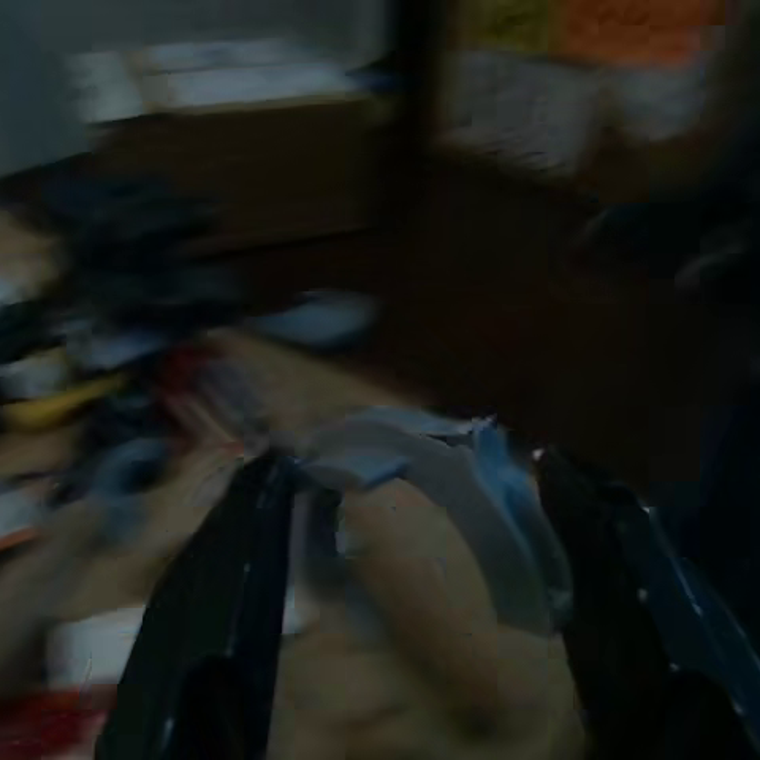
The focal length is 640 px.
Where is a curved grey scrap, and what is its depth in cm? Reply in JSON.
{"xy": [459, 463], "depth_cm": 9.1}
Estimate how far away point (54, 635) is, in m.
0.210
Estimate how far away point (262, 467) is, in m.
0.093
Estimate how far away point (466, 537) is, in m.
0.091
